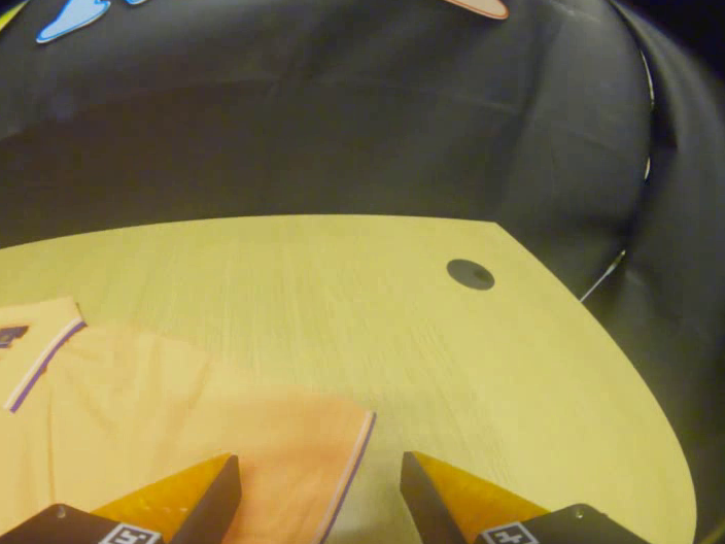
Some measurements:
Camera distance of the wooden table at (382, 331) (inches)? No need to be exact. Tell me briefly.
Estimated at 9 in.
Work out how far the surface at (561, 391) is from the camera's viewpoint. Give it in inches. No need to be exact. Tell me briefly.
Roughly 8 in from the viewpoint.
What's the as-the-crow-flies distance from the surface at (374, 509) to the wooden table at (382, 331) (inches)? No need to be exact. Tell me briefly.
roughly 5 in
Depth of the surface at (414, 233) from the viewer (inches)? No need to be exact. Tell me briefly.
About 15 in.
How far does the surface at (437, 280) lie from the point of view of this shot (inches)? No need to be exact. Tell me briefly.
Its depth is about 11 in.
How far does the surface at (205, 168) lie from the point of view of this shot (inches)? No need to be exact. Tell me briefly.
The depth is 13 in.
